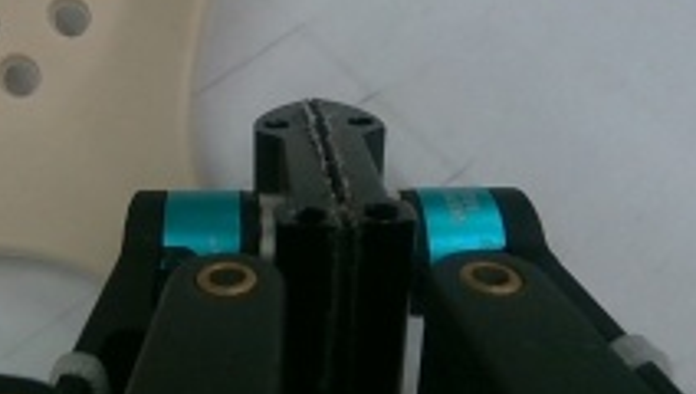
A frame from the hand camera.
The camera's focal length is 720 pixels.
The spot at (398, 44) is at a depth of 13 cm.
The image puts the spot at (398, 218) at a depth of 7 cm.
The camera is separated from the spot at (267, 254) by 8 cm.
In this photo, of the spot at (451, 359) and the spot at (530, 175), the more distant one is the spot at (530, 175).
